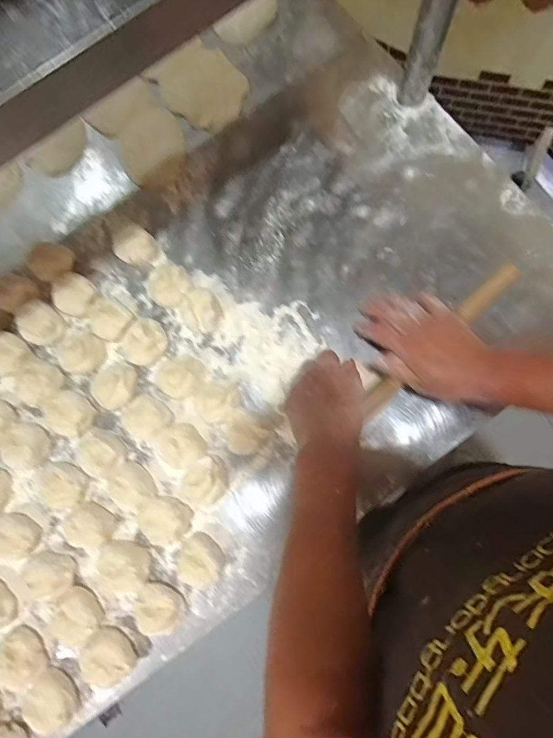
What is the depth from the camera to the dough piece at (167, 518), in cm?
49.0
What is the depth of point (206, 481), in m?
0.47
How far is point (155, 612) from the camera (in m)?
0.46
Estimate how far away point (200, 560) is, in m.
0.47
